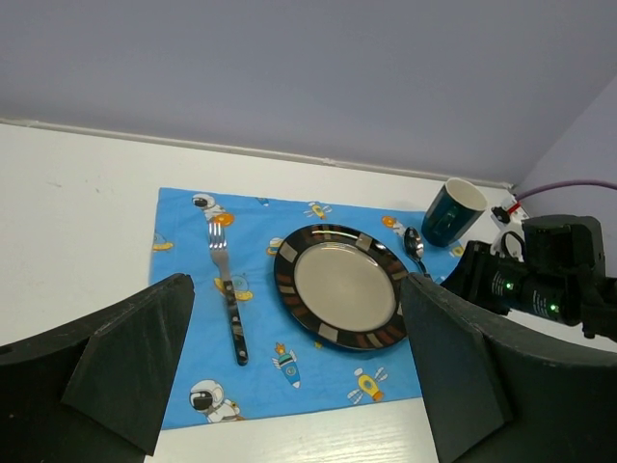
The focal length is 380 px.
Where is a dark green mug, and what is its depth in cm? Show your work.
Position in the image: (459, 203)
Opposite edges: (426, 239), (474, 186)
Size in pixels = sqrt((474 - 426)**2 + (239 - 186)**2) = 72 px
Actual size ~ 12.6 cm
Depth = focal length * actual size / size in pixels = 380 * 12.6 / 72 = 66.5 cm
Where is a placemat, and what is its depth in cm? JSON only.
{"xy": [331, 376], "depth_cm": 46.3}
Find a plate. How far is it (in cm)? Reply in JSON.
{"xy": [337, 277], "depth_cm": 57.1}
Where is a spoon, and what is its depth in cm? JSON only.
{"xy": [415, 246], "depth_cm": 66.7}
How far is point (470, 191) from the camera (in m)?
0.671
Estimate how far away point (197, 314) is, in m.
0.464
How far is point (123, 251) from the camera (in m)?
0.497
